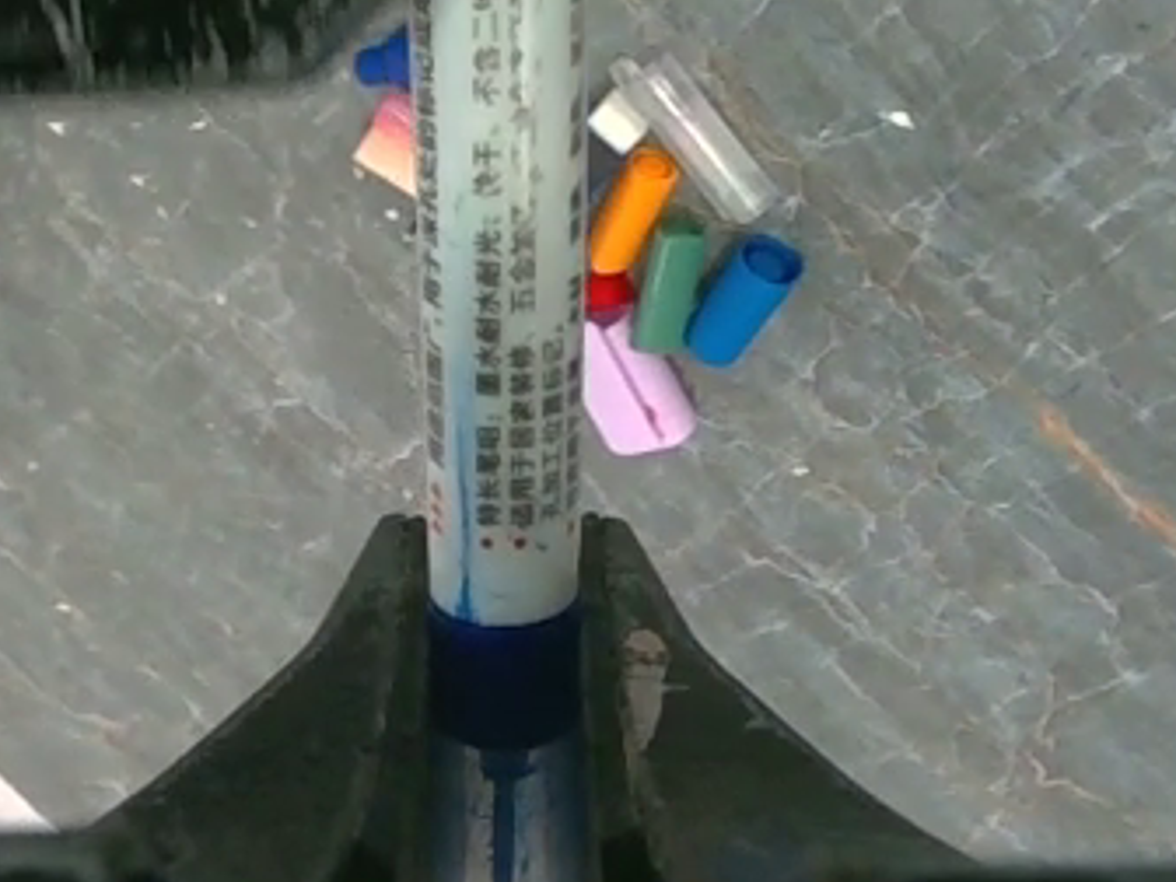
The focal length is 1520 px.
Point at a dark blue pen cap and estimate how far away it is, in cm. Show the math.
Location: (761, 274)
Edges: (701, 357), (781, 243)
Span in the image = √((781 - 701)² + (357 - 243)²) = 139 px
Physical span ≈ 3.2 cm
Depth = focal length × physical span / span in the image = 1520 × 3.2 / 139 = 35.0 cm
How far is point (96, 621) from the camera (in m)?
0.571
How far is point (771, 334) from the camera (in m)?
0.359
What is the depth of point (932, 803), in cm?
44.8
